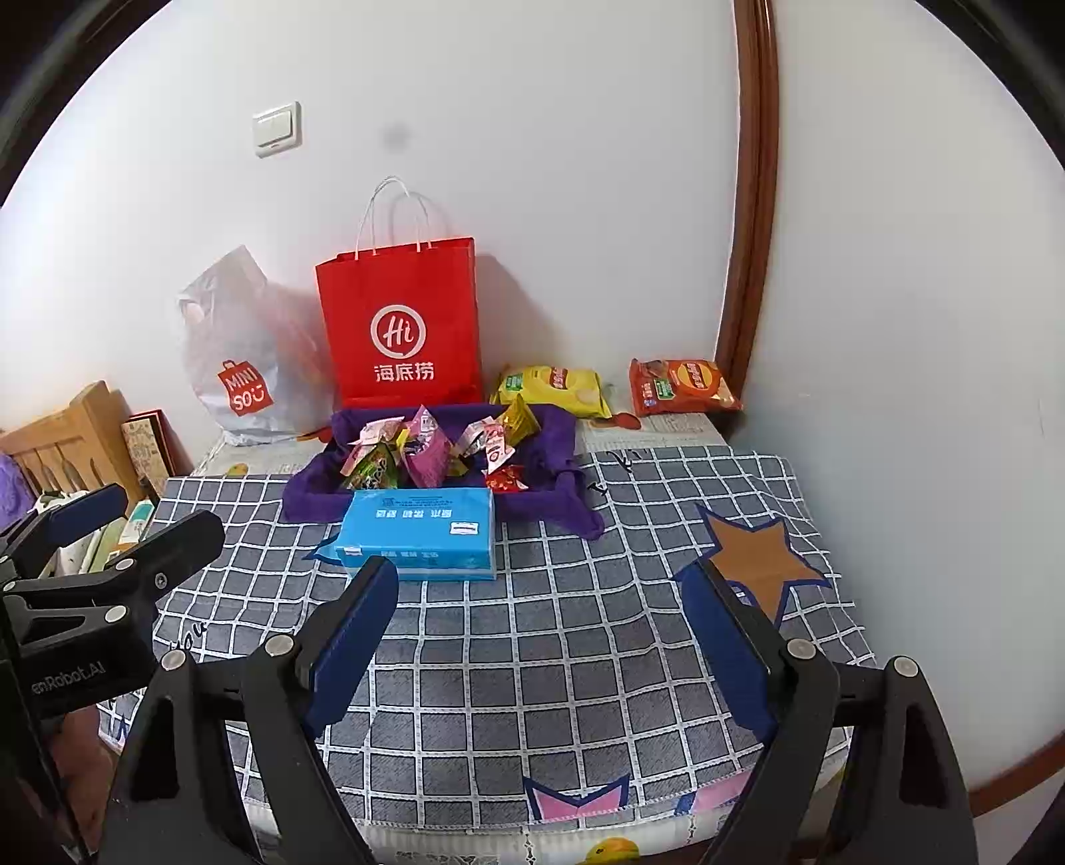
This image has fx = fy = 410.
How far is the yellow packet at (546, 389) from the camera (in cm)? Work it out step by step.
Actual size ≈ 16.7 cm
Opposite edges: (498, 385), (602, 395)
Size in the image = √((602 - 498)² + (395 - 385)²) = 104 px
Distance = focal length · actual size / size in the image = 410 · 16.7 / 104 = 65.8 cm
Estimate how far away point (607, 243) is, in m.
0.613
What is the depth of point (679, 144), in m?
0.508
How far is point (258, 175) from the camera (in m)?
0.442
